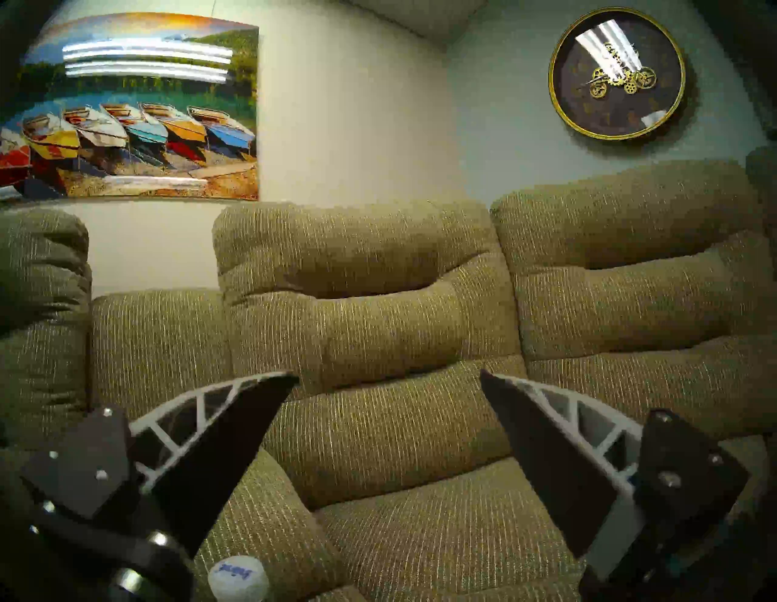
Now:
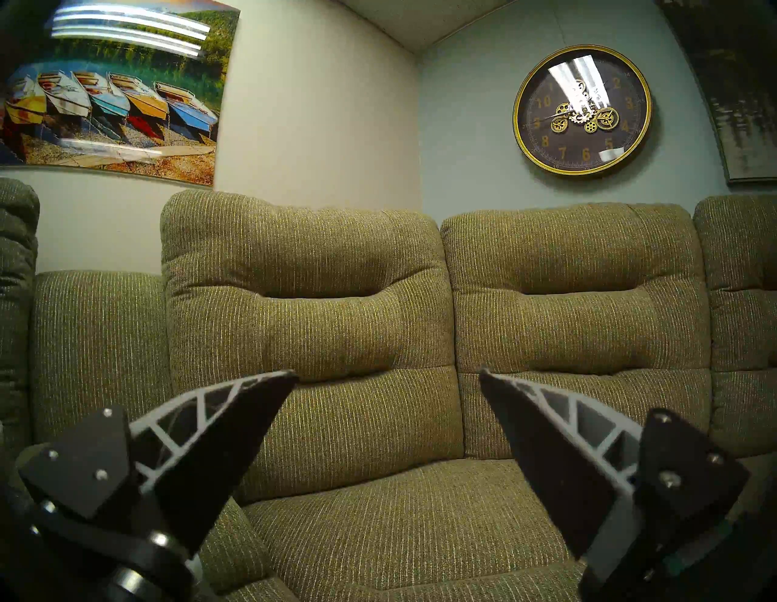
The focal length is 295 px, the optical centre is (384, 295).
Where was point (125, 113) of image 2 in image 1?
[164, 140]
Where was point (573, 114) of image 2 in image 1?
[609, 78]
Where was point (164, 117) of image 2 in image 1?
[203, 139]
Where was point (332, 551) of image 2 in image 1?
[407, 555]
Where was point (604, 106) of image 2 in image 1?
[637, 67]
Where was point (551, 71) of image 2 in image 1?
[578, 39]
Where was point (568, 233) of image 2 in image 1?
[629, 199]
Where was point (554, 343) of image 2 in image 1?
[629, 319]
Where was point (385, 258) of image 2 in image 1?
[435, 248]
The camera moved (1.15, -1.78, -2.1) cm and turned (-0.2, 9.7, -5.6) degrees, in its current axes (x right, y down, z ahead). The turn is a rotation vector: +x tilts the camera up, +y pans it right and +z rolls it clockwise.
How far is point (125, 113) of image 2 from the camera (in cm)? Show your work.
Match in image 1: (164, 140)
Lens distortion: too large to triangulate
Depth by eye ≈ 74.0 cm
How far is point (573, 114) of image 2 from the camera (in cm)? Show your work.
Match in image 1: (609, 78)
Lens distortion: too large to triangulate
Depth by eye ≈ 109.2 cm
